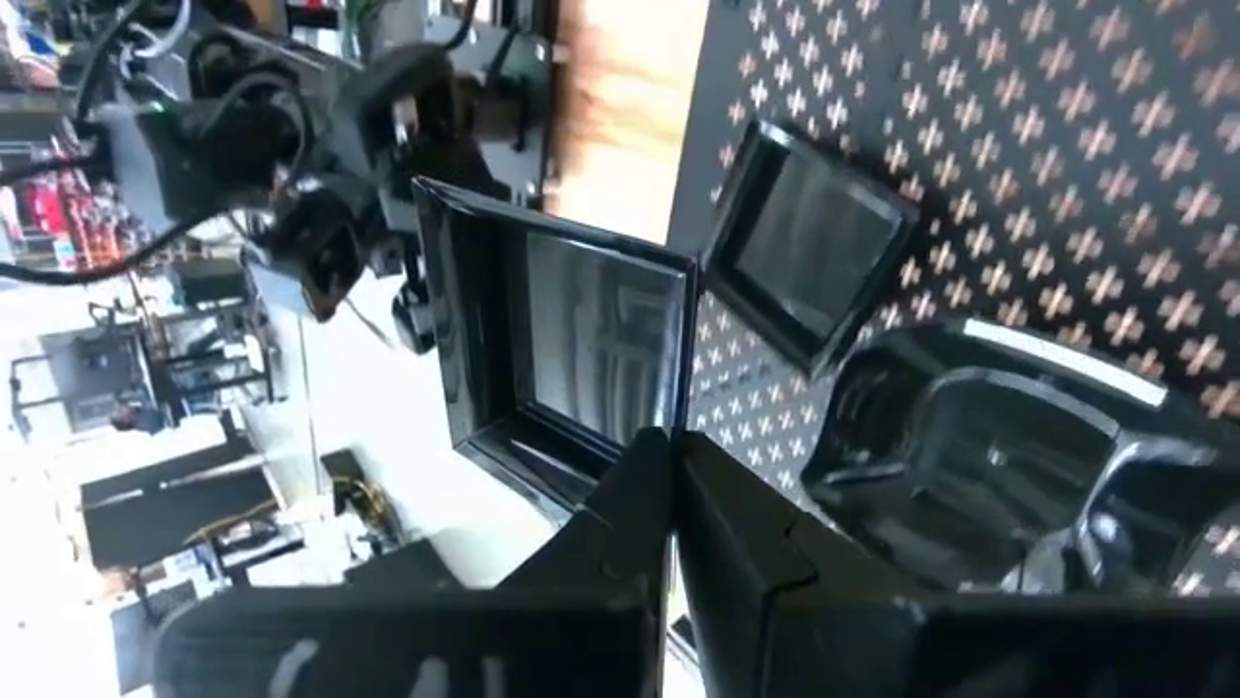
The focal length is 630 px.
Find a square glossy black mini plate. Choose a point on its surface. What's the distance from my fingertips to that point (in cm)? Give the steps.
Where the fingertips would meet: pixel (682, 464), depth: about 11.0 cm
Square glossy black mini plate: pixel (806, 251), depth: about 20.6 cm
Forward = object depth - fingertip depth = 20.6 - 11.0 = 9.6 cm
Right of the fingertips: about 5.0 cm
Down from the fingertips: about -5.3 cm
Distance = sqrt(forward^2 + right^2 + down^2) = sqrt(9.6^2 + 5.0^2 + (-5.3)^2) = 12.1 cm
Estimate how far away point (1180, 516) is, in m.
0.150
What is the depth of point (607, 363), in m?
0.126
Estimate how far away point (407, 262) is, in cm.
36.7
